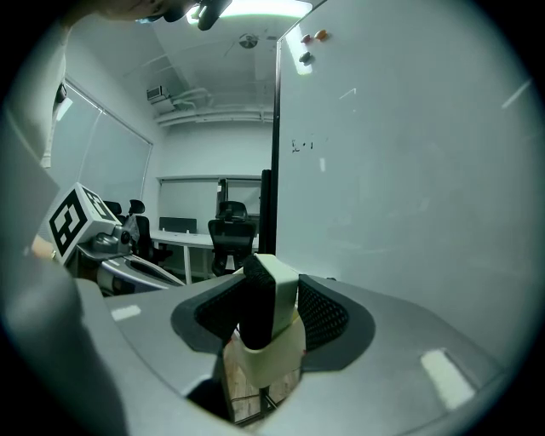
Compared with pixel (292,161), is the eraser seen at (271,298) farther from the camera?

no

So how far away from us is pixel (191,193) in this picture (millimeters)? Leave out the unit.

2084

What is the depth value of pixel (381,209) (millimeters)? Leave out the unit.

92

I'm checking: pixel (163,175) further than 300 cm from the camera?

no

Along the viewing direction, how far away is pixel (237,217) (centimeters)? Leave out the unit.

128.1

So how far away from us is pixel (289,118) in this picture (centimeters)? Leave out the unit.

20.1

